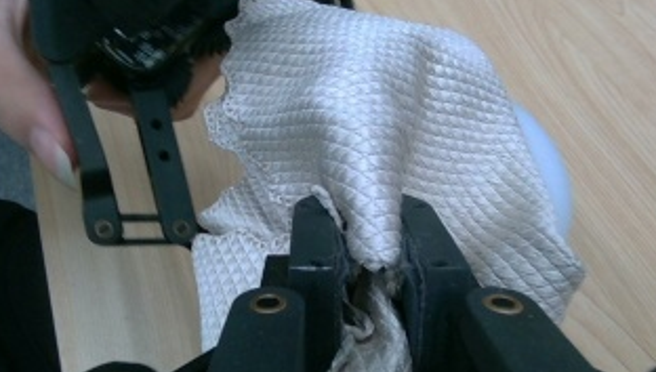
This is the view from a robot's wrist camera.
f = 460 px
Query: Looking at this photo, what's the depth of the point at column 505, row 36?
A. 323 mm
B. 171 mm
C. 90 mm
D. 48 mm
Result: A
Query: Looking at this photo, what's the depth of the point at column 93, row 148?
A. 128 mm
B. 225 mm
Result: A
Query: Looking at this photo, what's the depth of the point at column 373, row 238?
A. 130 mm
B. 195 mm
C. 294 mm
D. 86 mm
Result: D
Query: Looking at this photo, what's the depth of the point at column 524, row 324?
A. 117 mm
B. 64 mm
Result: B
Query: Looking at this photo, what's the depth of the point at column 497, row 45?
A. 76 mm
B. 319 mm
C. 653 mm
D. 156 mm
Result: B
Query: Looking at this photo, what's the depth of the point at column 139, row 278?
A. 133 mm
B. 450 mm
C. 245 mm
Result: C
